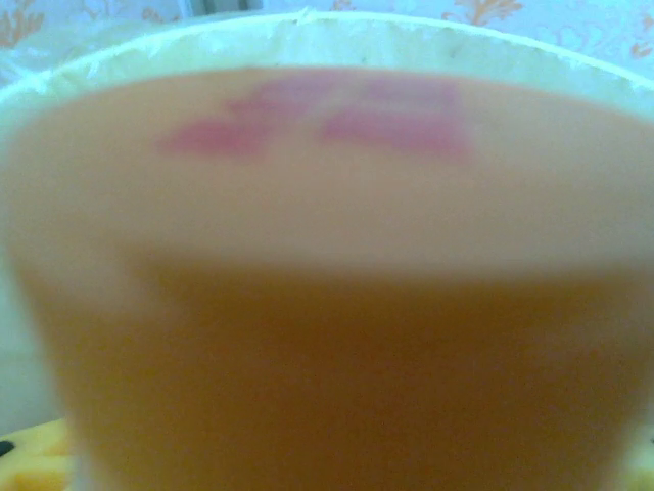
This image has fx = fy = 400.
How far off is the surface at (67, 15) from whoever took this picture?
About 7.2 in.
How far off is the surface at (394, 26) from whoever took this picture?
About 5.1 in.
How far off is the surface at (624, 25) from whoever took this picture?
About 6.7 in.
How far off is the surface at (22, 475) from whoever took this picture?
About 2.4 in.
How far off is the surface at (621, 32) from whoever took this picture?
About 6.8 in.
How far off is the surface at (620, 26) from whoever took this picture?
About 6.7 in.
